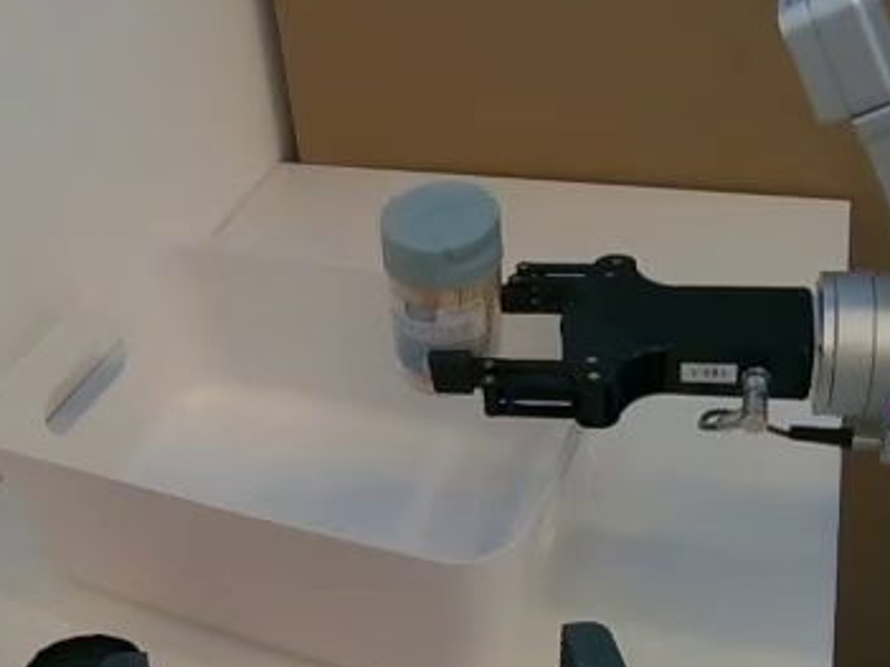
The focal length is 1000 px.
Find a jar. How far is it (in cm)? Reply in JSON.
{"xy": [439, 229], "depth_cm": 40.7}
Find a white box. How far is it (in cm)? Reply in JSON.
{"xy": [219, 445], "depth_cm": 64.7}
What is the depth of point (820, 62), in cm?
31.5
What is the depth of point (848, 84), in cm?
31.6
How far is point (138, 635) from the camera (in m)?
0.539
